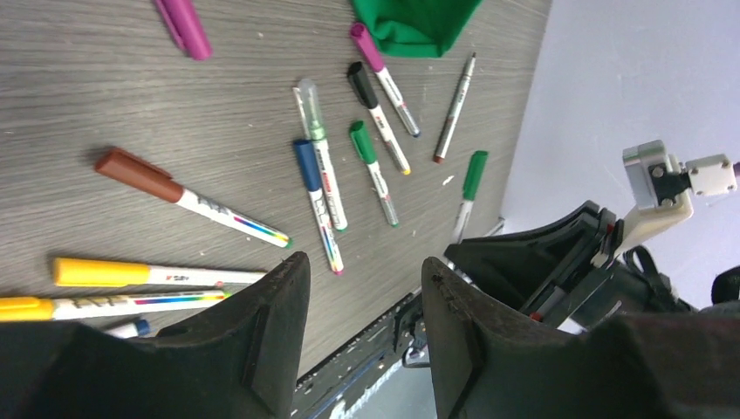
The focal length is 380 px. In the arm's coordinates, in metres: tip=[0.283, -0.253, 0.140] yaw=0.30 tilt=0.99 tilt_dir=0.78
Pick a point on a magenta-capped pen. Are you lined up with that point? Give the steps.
Magenta-capped pen: at (196, 48)
Spot straight below the gripper: (191, 185)
Offset right in the picture ≈ 0.012 m
Offset up in the picture ≈ 0.072 m
Picture right, in the arm's axes = (cos(yaw), sin(yaw)) = (cos(0.30), sin(0.30)) = (0.955, 0.296)
Picture up, in the arm's axes = (-sin(yaw), cos(yaw)) = (-0.296, 0.955)
Move = offset right · picture right + offset up · picture up = 0.012 · (0.955, 0.296) + 0.072 · (-0.296, 0.955) = (-0.010, 0.072) m
Goal = tip + move = (0.283, -0.253) + (-0.010, 0.072) = (0.273, -0.181) m
Length of the move = √((-0.010)² + 0.072²) = 0.073 m
Lined up (within 0.02 m)? 0.073 ≥ 0.02, so no
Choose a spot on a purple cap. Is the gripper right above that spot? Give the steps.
Purple cap: at (360, 37)
Spot straight below the gripper: (191, 185)
Offset right in the picture ≈ 0.138 m
Offset up in the picture ≈ 0.073 m
Picture right, in the arm's axes = (cos(yaw), sin(yaw)) = (cos(0.30), sin(0.30)) = (0.955, 0.296)
Picture up, in the arm's axes = (-sin(yaw), cos(yaw)) = (-0.296, 0.955)
Move = offset right · picture right + offset up · picture up = 0.138 · (0.955, 0.296) + 0.073 · (-0.296, 0.955) = (0.110, 0.111) m
Goal = tip + move = (0.283, -0.253) + (0.110, 0.111) = (0.393, -0.142) m
Length of the move = √(0.110² + 0.111²) = 0.156 m
Lined up (within 0.02 m)? 0.156 ≥ 0.02, so no
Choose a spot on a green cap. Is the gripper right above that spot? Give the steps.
Green cap: at (358, 133)
Spot straight below the gripper: (191, 185)
Offset right in the picture ≈ 0.138 m
Offset up in the picture ≈ 0.001 m
Picture right, in the arm's axes = (cos(yaw), sin(yaw)) = (cos(0.30), sin(0.30)) = (0.955, 0.296)
Picture up, in the arm's axes = (-sin(yaw), cos(yaw)) = (-0.296, 0.955)
Move = offset right · picture right + offset up · picture up = 0.138 · (0.955, 0.296) + 0.001 · (-0.296, 0.955) = (0.131, 0.042) m
Goal = tip + move = (0.283, -0.253) + (0.131, 0.042) = (0.414, -0.211) m
Length of the move = √(0.131² + 0.042²) = 0.138 m
Lined up (within 0.02 m)? 0.138 ≥ 0.02, so no
